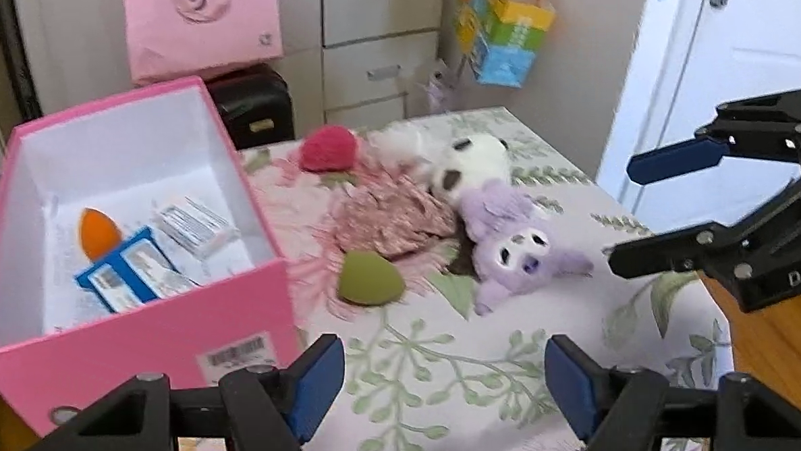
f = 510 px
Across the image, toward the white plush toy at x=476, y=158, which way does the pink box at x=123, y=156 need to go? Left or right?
right
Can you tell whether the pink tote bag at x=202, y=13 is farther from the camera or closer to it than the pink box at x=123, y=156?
farther
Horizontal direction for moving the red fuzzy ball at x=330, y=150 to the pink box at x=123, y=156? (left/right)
left
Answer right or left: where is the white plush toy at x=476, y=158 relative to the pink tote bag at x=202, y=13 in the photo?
right
